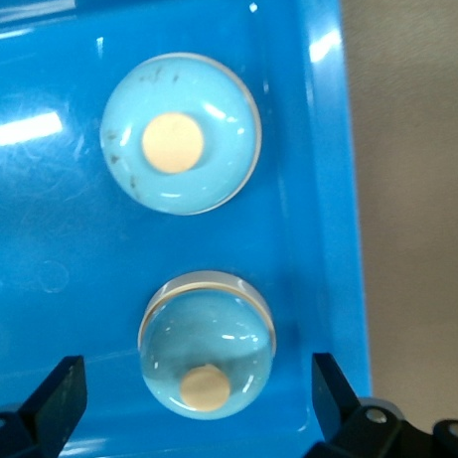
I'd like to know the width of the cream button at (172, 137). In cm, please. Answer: 2.0 cm or so.
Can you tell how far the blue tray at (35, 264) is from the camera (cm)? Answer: Around 18.1 cm.
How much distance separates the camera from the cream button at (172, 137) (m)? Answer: That's 0.124 m.
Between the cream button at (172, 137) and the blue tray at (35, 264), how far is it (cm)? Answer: Roughly 10.4 cm in a straight line.
